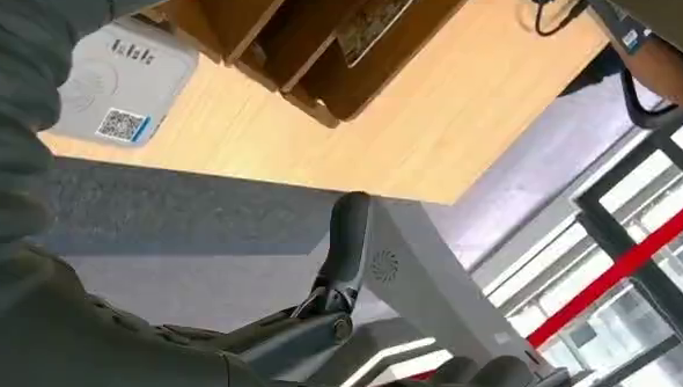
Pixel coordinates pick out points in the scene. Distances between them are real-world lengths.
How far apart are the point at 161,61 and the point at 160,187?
4.768 ft

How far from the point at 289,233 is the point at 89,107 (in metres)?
1.979

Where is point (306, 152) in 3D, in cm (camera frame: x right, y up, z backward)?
(-3.3, 3.9, -49.2)

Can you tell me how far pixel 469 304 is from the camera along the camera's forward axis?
143.5 cm

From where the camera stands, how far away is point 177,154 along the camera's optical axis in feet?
1.361

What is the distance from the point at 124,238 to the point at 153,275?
27.6cm

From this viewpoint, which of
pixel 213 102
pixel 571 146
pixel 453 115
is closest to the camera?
pixel 213 102

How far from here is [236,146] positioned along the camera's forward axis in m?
0.441

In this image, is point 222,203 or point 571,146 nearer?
point 222,203

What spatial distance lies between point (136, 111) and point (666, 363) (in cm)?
393.4

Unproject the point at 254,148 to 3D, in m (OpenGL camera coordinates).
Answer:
(-0.076, 0.039, -0.453)

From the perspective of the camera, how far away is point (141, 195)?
1.669m

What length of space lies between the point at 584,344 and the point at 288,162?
400.6cm

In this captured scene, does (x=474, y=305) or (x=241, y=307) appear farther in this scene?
(x=241, y=307)

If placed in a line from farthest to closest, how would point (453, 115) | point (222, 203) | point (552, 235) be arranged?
point (552, 235) → point (222, 203) → point (453, 115)

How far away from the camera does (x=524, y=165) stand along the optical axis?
2989 millimetres

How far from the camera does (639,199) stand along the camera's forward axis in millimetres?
3631

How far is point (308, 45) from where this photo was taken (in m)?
0.234

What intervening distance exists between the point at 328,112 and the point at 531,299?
4190mm

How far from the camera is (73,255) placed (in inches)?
67.83

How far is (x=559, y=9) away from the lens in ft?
1.650

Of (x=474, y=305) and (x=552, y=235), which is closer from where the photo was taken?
(x=474, y=305)

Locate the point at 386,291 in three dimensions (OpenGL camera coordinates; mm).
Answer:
(142, -306, -1549)
